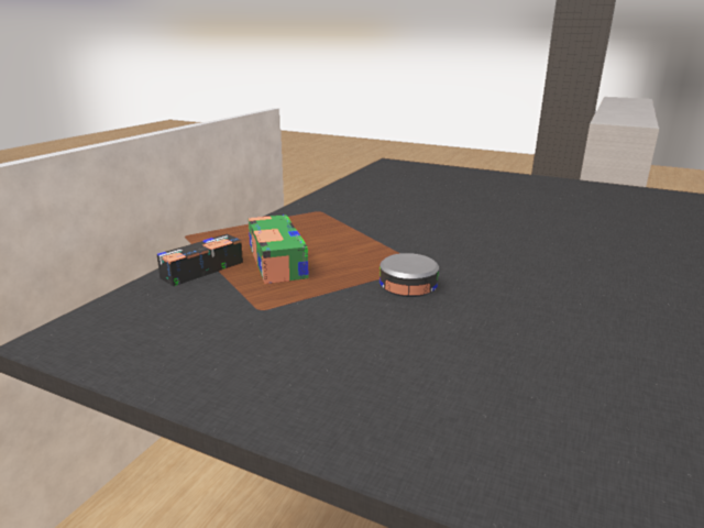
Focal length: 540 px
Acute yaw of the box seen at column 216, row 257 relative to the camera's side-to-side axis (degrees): 46
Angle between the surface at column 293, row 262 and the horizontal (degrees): 90
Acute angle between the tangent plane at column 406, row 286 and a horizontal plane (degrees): 90
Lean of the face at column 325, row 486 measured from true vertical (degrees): 0
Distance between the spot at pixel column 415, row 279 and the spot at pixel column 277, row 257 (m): 0.20
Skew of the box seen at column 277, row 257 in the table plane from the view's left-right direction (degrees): 72
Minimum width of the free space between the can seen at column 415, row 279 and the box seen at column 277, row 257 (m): 0.11
